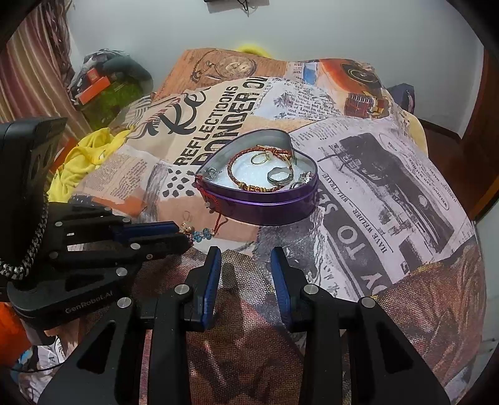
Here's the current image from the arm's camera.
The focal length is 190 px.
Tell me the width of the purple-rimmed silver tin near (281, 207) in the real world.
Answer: 9.0 cm or so.
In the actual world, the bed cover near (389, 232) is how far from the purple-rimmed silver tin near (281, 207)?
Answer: About 9.1 cm, straight-line.
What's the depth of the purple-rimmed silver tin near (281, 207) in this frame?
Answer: 13.6 cm.
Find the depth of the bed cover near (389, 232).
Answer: 11.9 cm.
